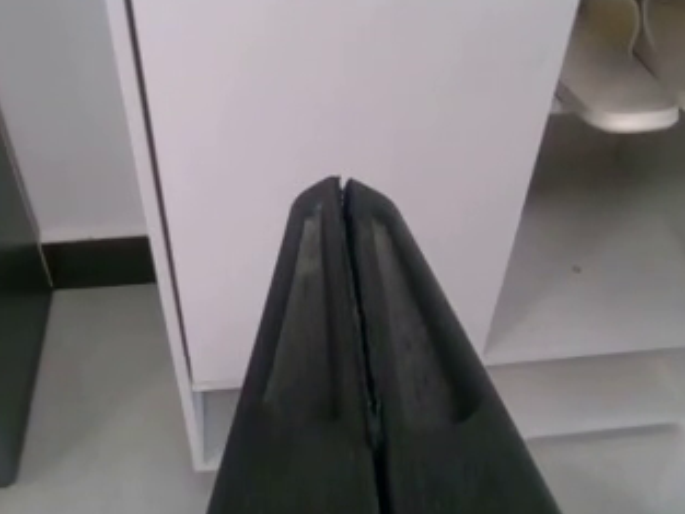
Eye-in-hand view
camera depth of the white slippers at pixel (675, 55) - 21.0 in
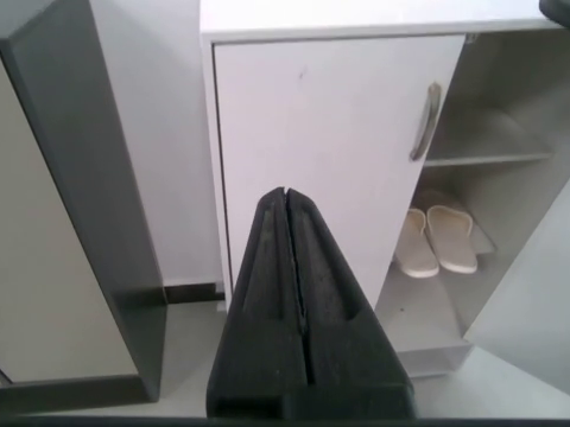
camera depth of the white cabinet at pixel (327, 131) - 16.5 in
